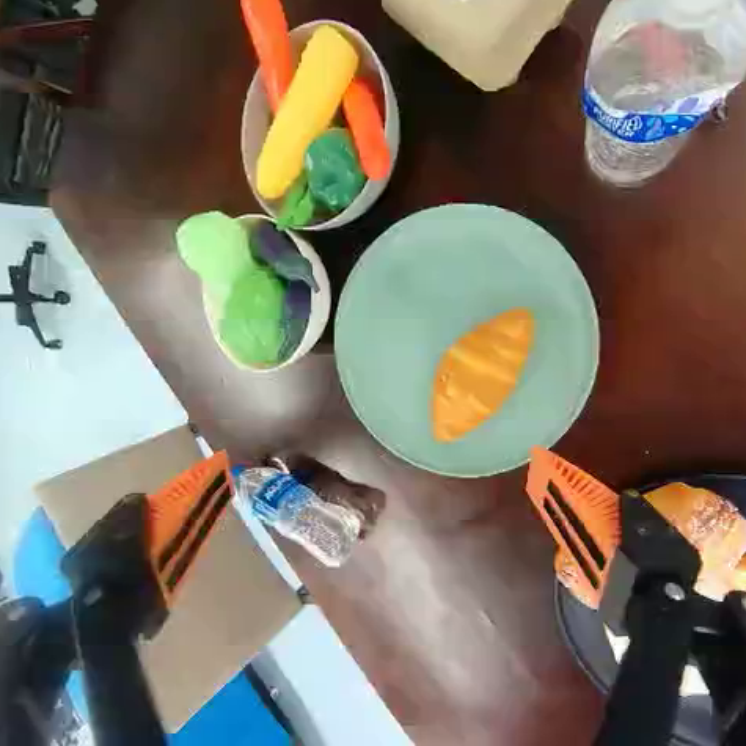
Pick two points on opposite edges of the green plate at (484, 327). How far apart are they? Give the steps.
True size ≈ 25.1 cm
Endpoints: (355, 409), (578, 268)
Apparent size = √((578 − 355)² + (409 − 268)²) = 264 px
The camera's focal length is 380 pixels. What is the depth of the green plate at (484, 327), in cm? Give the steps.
Depth = focal length × true size ÷ apparent size = 380 × 25.1 ÷ 264 = 36.1 cm
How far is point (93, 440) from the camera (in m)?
2.26
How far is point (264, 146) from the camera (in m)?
0.35
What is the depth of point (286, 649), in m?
1.77
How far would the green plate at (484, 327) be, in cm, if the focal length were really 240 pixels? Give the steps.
Depth = focal length × true size ÷ apparent size = 240 × 25.1 ÷ 264 = 22.8 cm
